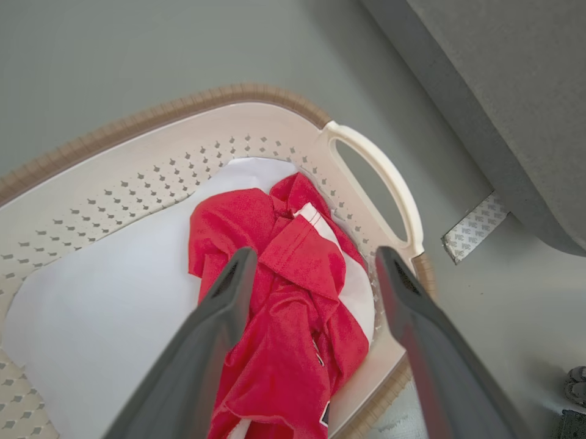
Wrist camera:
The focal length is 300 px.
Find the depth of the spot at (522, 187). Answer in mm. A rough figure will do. The depth is 330 millimeters.
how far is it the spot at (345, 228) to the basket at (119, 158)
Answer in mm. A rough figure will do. My estimate is 180 millimeters.
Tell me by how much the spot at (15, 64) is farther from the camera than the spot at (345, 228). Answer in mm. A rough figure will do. The spot at (15, 64) is farther by 73 millimeters.
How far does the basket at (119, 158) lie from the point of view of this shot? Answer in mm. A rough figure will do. Its depth is about 204 millimeters.
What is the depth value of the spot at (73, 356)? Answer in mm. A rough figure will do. Estimated at 229 millimeters.
